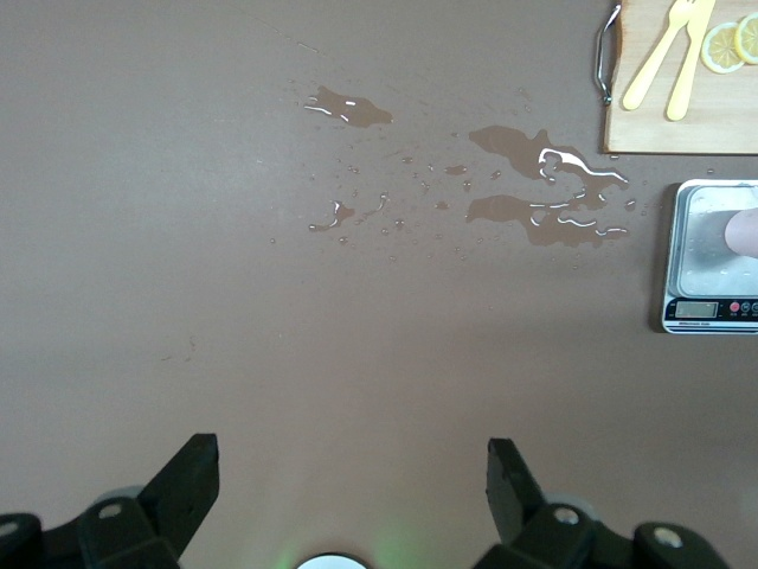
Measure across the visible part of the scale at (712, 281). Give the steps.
Physical size ≈ 20.3 cm
Edges: (710, 180), (710, 333)
Size in pixels = 333 - 180 = 153 px
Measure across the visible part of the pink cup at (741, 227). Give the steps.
Physical size ≈ 5.4 cm
Edges: (741, 211), (741, 255)
Size in pixels = 255 - 211 = 44 px
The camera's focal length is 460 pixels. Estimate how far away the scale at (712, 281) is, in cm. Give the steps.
Distance from the camera = focal length × physical size / size in pixels = 460 × 20.3 / 153 = 61.0 cm
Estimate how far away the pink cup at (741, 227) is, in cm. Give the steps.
Distance from the camera = focal length × physical size / size in pixels = 460 × 5.4 / 44 = 56.5 cm
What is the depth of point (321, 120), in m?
0.59
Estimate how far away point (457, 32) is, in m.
0.57
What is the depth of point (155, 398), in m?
0.67
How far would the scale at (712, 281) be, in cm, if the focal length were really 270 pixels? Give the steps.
Distance from the camera = focal length × physical size / size in pixels = 270 × 20.3 / 153 = 35.8 cm
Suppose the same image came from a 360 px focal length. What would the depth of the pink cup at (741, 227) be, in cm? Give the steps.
Distance from the camera = focal length × physical size / size in pixels = 360 × 5.4 / 44 = 44.2 cm
